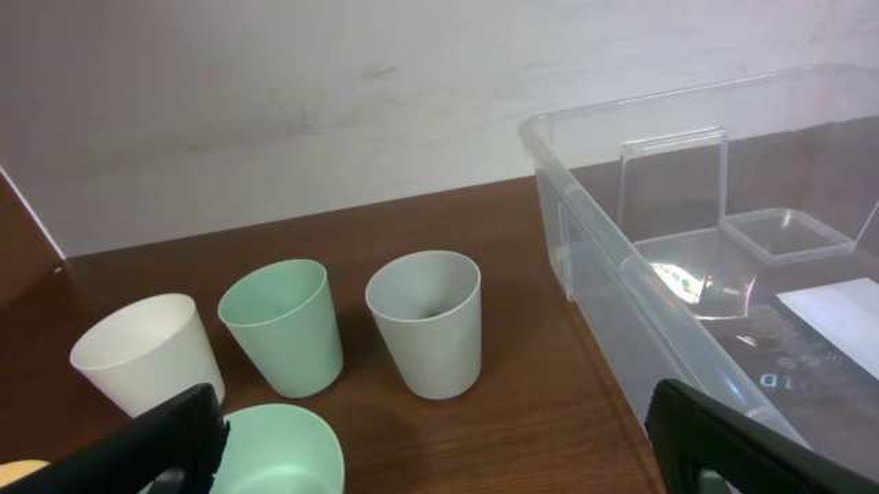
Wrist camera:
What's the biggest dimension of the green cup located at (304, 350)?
Around 0.100 metres long.
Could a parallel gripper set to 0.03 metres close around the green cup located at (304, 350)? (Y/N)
N
